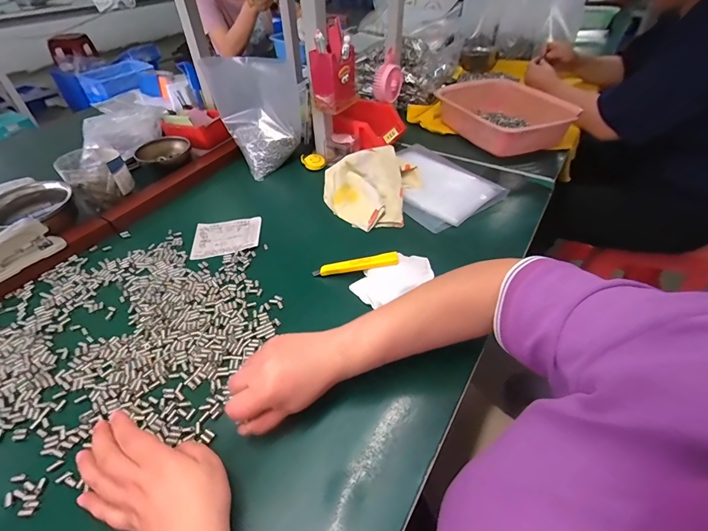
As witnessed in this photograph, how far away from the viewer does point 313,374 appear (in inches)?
13.43

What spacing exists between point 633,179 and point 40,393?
4.395 feet

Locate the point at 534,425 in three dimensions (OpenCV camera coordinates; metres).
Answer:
(0.137, 0.122, 0.265)

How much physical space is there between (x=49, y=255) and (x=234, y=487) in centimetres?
46.0

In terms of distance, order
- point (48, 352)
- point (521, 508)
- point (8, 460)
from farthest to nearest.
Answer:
point (48, 352)
point (8, 460)
point (521, 508)

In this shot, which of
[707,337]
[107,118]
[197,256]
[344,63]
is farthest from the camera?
[107,118]

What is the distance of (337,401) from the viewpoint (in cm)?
39.2

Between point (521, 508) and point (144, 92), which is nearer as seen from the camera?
point (521, 508)

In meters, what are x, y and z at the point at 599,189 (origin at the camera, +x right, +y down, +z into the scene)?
(0.716, -0.222, 1.020)

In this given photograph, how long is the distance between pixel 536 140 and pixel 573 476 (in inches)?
27.72

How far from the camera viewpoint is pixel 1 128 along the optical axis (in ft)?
6.61

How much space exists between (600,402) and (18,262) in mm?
701

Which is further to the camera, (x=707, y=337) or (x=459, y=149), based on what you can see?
(x=459, y=149)

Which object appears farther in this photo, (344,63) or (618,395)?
(344,63)

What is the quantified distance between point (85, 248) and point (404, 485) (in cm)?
58.6

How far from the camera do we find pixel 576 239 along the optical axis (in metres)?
1.07

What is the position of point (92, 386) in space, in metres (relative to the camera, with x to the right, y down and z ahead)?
(-0.299, 0.138, 0.400)

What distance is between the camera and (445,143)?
825 mm

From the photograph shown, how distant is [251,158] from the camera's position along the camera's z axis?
713 mm

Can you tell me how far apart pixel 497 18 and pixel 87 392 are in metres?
1.61

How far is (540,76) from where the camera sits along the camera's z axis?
1012 mm

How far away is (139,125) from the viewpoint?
2.442 ft

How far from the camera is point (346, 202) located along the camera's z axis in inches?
24.08
